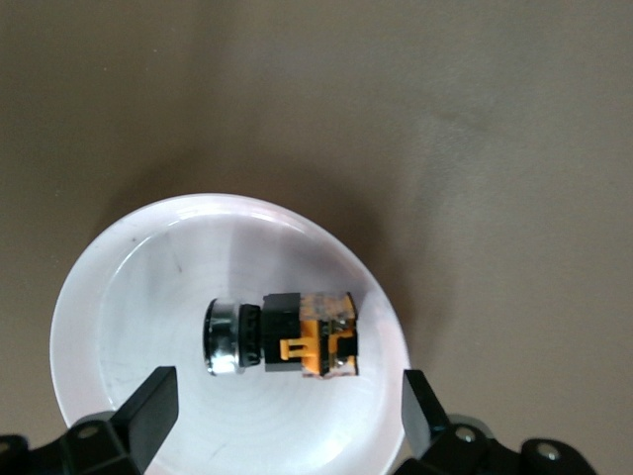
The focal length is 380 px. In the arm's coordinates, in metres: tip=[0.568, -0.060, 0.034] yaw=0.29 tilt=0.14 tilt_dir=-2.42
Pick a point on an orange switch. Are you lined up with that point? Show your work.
Orange switch: pixel (281, 333)
Spot straight below the gripper: (295, 374)
Offset right in the picture ≈ -0.005 m
Offset up in the picture ≈ 0.020 m
Picture right, in the arm's axes = (cos(yaw), sin(yaw)) = (cos(0.29), sin(0.29)) = (0.958, 0.286)
Picture up, in the arm's axes = (-sin(yaw), cos(yaw)) = (-0.286, 0.958)
Move = offset right × picture right + offset up × picture up = -0.005 × (0.958, 0.286) + 0.020 × (-0.286, 0.958) = (-0.011, 0.018) m
Goal = tip + move = (0.568, -0.060) + (-0.011, 0.018) = (0.557, -0.042) m
Distance to move = √((-0.011)² + 0.018²) = 0.021 m
Lined up (within 0.02 m)? 0.021 ≥ 0.02, so no
